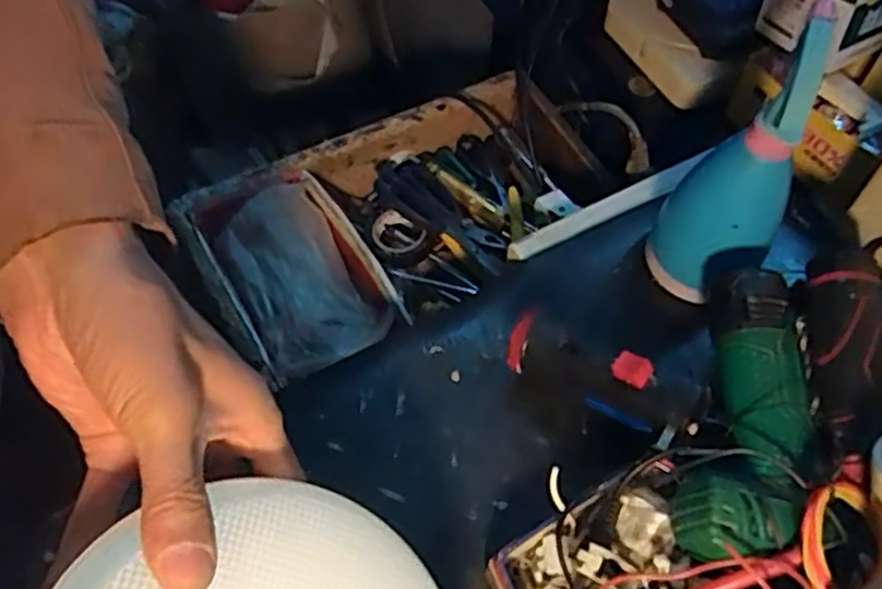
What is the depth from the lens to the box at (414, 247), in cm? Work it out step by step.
Edge pixels: (207, 309), (588, 147)
Actual size across the view ≈ 38.7 cm
Size in the image = sqrt((588 - 207)^2 + (309 - 147)^2) = 414 px
Focal length ≈ 740 px
Distance = focal length * actual size / size in the image = 740 * 38.7 / 414 = 69.2 cm
